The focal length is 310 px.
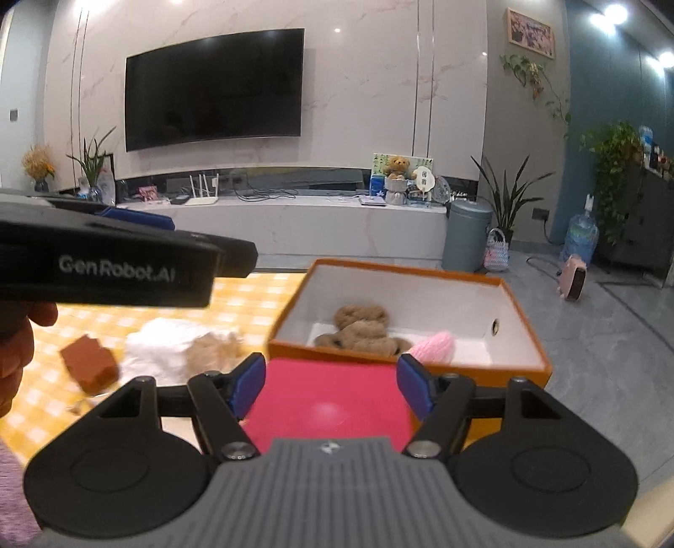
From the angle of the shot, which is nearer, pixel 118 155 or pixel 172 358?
pixel 172 358

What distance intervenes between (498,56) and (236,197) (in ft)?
6.568

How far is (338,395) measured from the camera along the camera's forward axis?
0.770ft

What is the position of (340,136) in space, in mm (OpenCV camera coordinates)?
(37, -901, 1783)

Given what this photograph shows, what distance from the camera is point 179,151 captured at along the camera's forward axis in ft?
5.838

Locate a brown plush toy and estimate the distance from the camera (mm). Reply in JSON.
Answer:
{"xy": [362, 331], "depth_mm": 416}

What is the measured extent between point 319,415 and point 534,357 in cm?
24.4

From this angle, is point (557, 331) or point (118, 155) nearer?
point (557, 331)

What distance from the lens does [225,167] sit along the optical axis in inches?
72.90

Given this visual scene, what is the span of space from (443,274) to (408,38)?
6.008 feet

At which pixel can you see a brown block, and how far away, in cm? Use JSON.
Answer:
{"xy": [90, 364], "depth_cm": 33.9}

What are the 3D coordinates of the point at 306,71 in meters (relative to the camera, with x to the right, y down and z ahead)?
(-0.165, -1.271, 1.580)

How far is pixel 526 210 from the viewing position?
6.513ft

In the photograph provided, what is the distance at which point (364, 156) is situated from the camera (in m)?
1.846

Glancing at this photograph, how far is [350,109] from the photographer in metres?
1.701

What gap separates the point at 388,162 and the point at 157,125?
59.33 inches

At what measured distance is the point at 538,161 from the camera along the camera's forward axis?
1795 millimetres

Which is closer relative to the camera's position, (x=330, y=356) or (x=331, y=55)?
(x=330, y=356)

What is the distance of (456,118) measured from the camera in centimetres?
170.7
